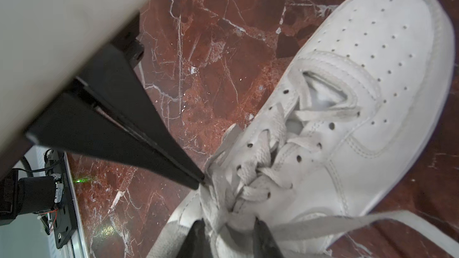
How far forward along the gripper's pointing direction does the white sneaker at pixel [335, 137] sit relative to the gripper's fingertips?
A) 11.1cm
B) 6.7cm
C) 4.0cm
C
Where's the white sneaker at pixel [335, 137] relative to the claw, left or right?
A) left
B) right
B
